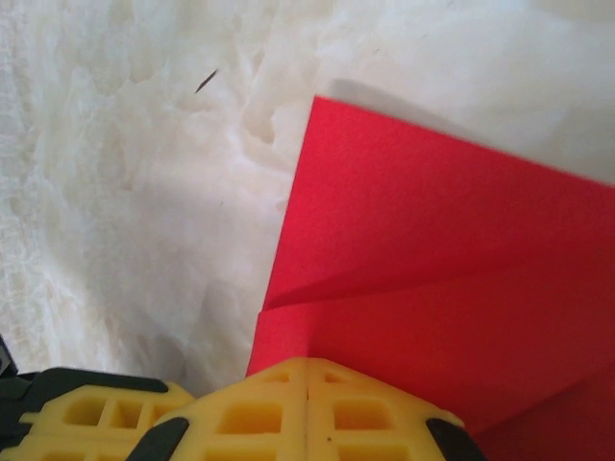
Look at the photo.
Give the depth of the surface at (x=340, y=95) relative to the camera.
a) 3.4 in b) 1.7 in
a)

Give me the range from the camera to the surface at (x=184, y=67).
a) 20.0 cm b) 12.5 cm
b)

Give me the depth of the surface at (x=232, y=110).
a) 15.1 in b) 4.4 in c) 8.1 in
b)

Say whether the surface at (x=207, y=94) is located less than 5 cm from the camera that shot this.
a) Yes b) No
b)

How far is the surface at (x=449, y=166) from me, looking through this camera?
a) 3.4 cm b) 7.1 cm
b)

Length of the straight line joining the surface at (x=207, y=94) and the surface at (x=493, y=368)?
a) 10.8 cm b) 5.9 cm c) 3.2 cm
a)

